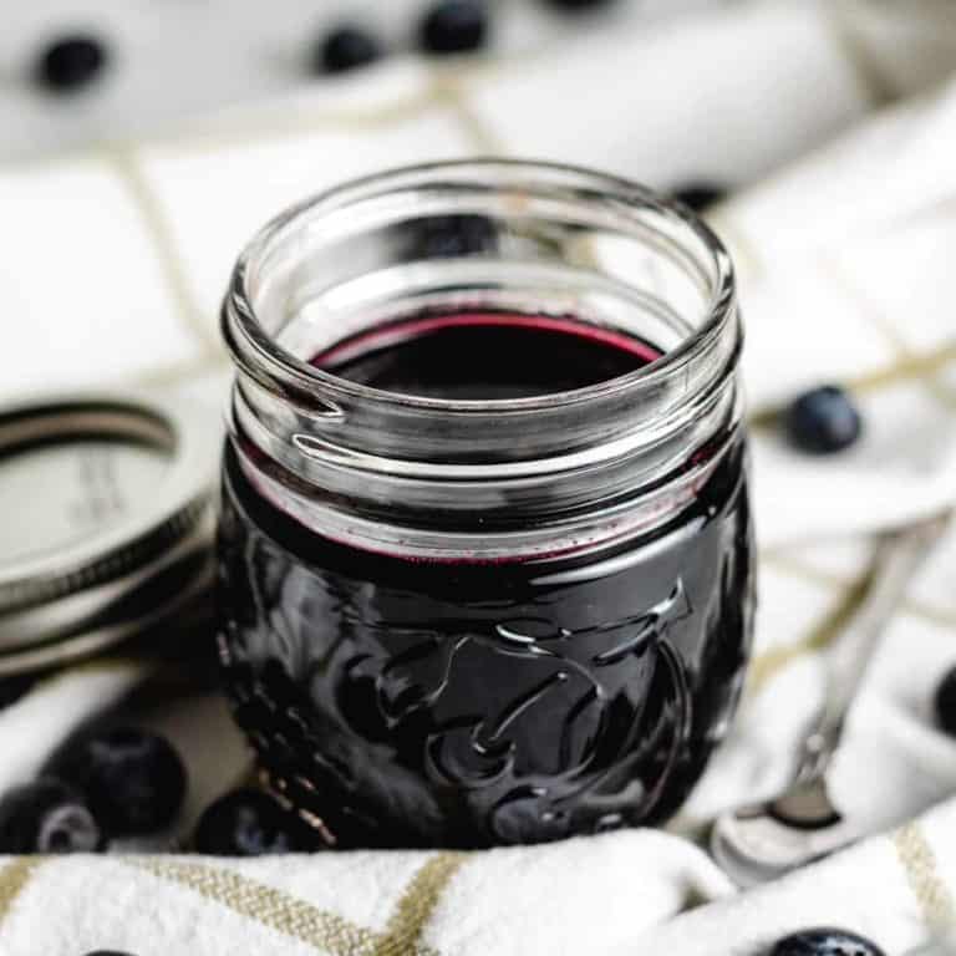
Prompt: i need the depth for the spoon handle
Response: 40.8 centimetres

Prompt: Need to know how much deeper point (381,90) is than the mason jar at (483,504).
Response: 23.1 centimetres

Prompt: Given 30 centimetres, is the silver spoon nearer the camera than that? Reply YES or NO.
Response: NO

